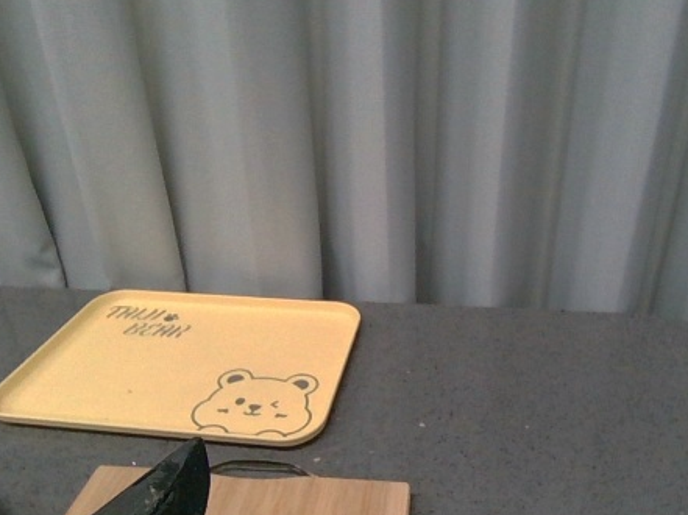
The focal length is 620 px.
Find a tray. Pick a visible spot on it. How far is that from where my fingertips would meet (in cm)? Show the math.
Where the fingertips would meet: pixel (448, 454), depth ≈ 10.0 cm
Tray: pixel (220, 369), depth ≈ 60.8 cm
Ahead = object depth - fingertip depth = 60.8 - 10.0 = 50.8 cm
Right of the fingertips ≈ -18.3 cm
Down from the fingertips ≈ 3.0 cm
Total distance = sqrt(ahead^2 + right^2 + down^2) = sqrt(50.8^2 + (-18.3)^2 + 3.0^2) = 54.1 cm
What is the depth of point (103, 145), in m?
0.63
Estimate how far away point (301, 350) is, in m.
0.64
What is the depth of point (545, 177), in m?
0.68
